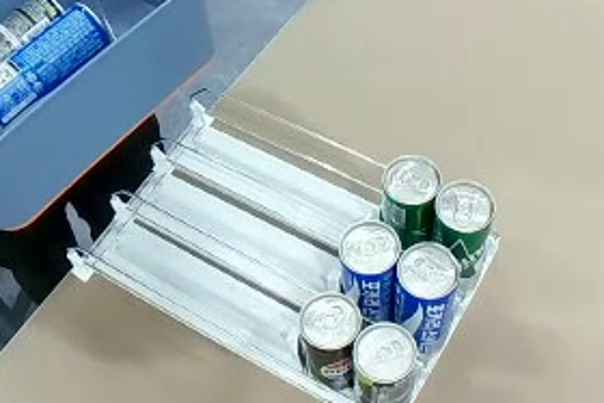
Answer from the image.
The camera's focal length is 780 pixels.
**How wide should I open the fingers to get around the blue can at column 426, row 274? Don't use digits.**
Five centimetres.

